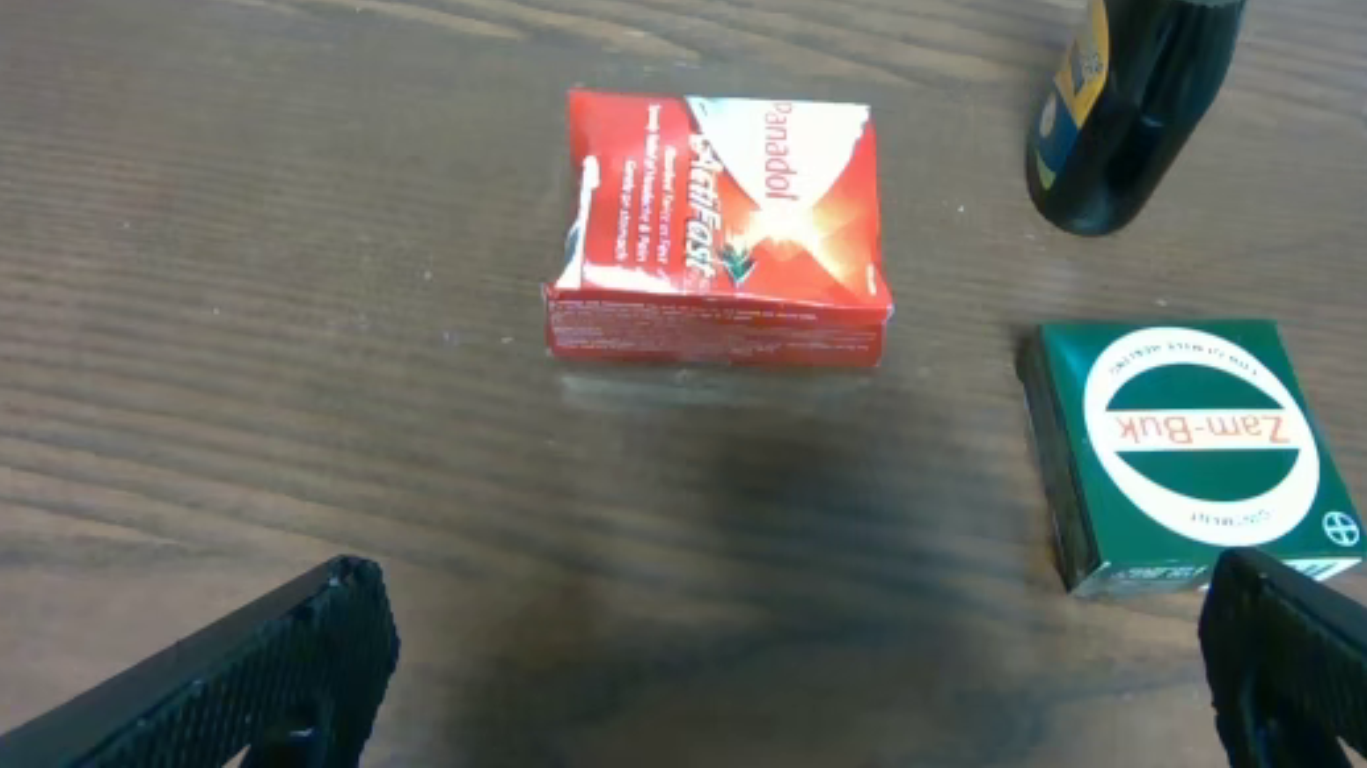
Input: Sorting detections by x ascending, would the green Zam-Buk box at (1188, 473) come after or before an object sitting exactly at the image centre?
[A] after
[B] before
Output: A
Input: If the photo were rotated a quarter turn clockwise, would the bottle at (1144, 69) end up nearer the bottom or top?
[A] bottom
[B] top
Output: A
